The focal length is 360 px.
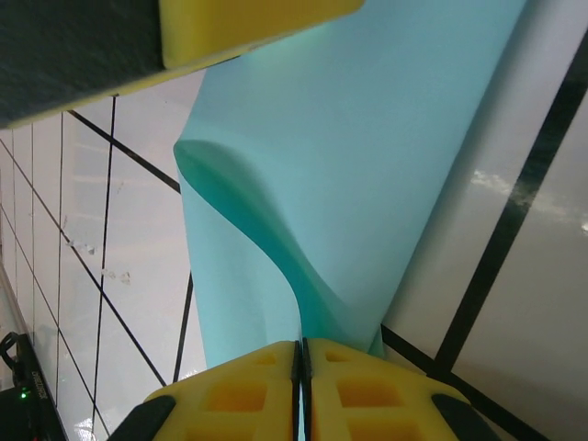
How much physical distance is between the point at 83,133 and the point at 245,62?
174 millimetres

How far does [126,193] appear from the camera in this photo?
0.637 feet

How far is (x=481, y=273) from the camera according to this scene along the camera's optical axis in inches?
2.83

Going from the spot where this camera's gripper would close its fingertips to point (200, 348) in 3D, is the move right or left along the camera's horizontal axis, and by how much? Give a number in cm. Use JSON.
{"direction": "left", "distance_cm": 4.1}

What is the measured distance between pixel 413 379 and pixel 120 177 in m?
0.183

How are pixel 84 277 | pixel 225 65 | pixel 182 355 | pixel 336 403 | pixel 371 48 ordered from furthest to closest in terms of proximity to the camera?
pixel 84 277 > pixel 182 355 > pixel 225 65 > pixel 371 48 > pixel 336 403

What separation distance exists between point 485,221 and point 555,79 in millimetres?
27

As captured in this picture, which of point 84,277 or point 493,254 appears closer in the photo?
point 493,254

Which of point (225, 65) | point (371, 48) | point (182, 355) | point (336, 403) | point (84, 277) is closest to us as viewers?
point (336, 403)

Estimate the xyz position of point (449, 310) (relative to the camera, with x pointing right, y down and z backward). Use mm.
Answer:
(33, 18, -77)

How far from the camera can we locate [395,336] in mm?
87

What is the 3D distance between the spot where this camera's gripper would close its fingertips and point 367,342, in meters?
0.017

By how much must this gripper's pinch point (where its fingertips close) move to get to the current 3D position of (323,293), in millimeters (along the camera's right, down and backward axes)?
(6, -16, -6)

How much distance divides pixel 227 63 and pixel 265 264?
0.069 meters

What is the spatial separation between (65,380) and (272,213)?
335mm

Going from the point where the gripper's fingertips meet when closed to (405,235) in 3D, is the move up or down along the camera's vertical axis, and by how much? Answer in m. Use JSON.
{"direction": "up", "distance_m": 0.032}

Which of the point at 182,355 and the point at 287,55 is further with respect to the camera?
the point at 182,355

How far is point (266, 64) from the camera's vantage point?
11.0cm

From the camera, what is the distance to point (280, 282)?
0.109m

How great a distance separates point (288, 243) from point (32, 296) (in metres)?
0.432

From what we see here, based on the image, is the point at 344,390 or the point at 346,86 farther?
the point at 346,86

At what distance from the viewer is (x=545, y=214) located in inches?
2.50

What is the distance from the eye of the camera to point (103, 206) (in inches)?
8.71

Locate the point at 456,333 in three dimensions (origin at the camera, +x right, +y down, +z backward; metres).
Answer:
(0.034, 0.023, -0.076)

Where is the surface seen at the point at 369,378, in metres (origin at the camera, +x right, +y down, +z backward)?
(0.015, 0.029, -0.069)

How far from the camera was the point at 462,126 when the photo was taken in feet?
0.236

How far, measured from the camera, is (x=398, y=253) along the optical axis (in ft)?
0.274
